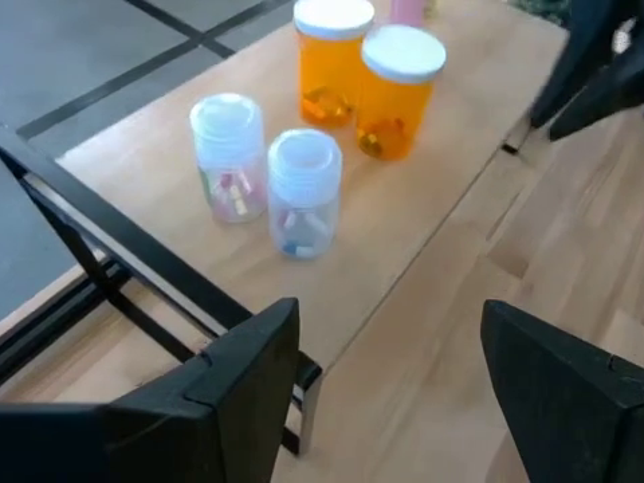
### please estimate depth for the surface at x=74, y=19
~213.6 centimetres

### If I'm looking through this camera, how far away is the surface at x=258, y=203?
~24.3 centimetres

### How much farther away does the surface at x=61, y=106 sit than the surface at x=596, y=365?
~173.0 centimetres

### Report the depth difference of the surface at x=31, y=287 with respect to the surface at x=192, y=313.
~114.7 centimetres

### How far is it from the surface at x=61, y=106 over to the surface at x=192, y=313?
~195.2 centimetres

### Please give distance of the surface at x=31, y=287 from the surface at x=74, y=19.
~145.2 centimetres

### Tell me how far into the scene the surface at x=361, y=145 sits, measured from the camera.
~27.9 centimetres

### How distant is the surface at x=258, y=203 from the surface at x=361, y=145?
~8.2 centimetres

